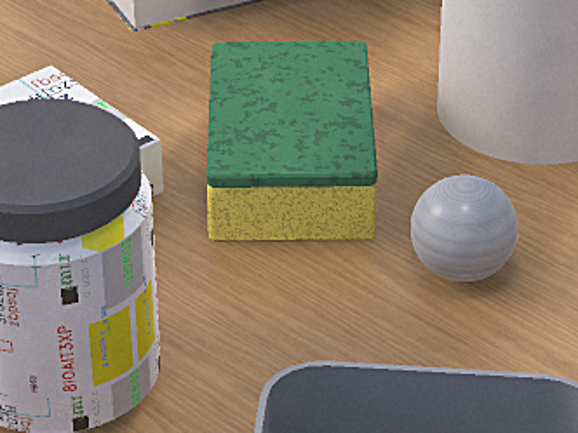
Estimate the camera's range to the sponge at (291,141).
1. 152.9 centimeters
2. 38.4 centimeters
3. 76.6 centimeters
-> 3
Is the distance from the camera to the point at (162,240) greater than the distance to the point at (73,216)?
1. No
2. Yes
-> 2
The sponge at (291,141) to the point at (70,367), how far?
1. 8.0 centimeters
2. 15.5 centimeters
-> 2
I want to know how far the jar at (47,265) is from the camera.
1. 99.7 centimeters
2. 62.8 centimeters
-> 2
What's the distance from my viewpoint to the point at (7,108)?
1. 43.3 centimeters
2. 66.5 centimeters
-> 2
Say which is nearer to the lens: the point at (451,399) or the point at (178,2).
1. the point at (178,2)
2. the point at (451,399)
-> 2
